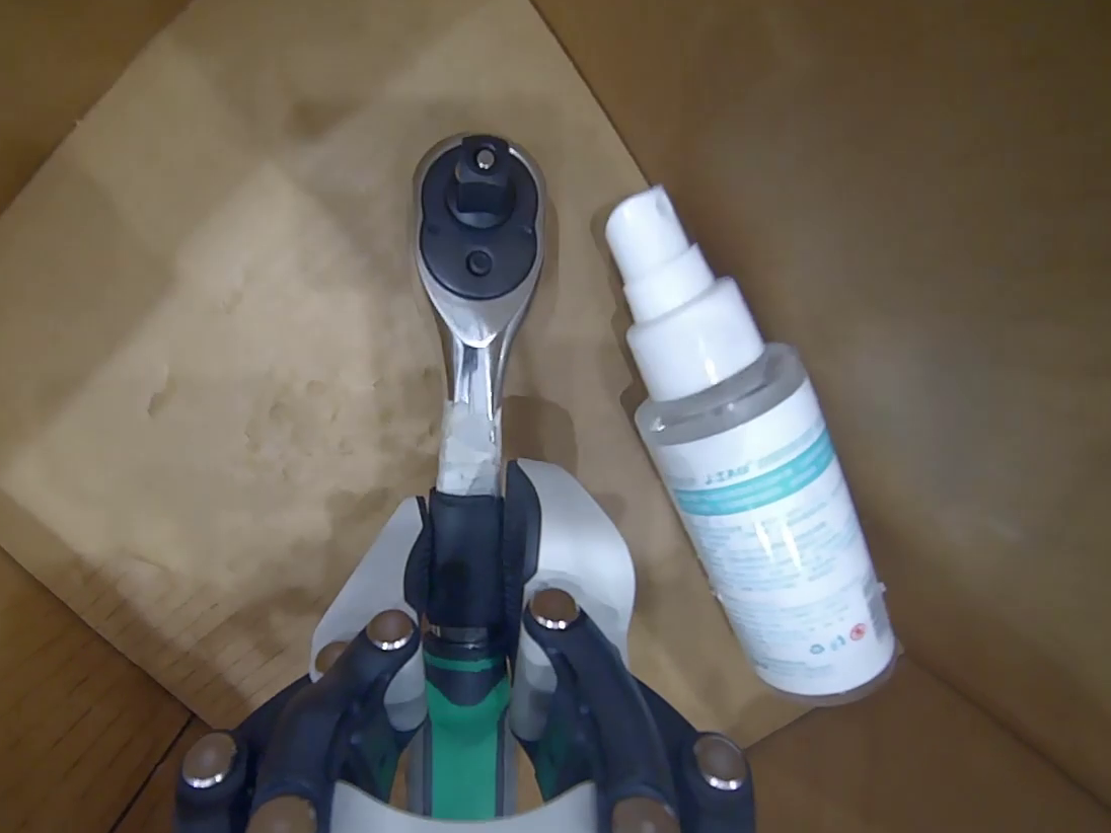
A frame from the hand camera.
How broad is the white-and-teal label at (783, 549)?
(1) 1.0 centimeters
(2) 7.5 centimeters
(3) 1.9 centimeters
(4) 3.8 centimeters
Answer: (4)
What's the camera's distance to the white-and-teal label at (783, 549)?
(1) 6.0 centimeters
(2) 11.2 centimeters
Answer: (2)
Guess how far the ratchet at (477, 244) is from the lens.
(1) 9.8 centimeters
(2) 2.3 centimeters
(3) 4.8 centimeters
(4) 1.1 centimeters
Answer: (1)
